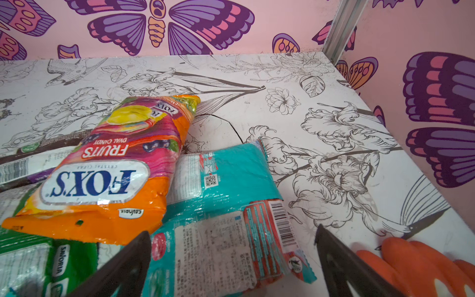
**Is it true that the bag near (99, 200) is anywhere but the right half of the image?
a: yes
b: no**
a: yes

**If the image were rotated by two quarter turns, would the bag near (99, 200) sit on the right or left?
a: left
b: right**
b: right

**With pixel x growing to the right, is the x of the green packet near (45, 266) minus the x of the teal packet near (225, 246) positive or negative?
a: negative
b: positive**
a: negative

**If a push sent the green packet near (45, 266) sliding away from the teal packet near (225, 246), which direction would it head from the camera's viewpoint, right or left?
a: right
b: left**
b: left

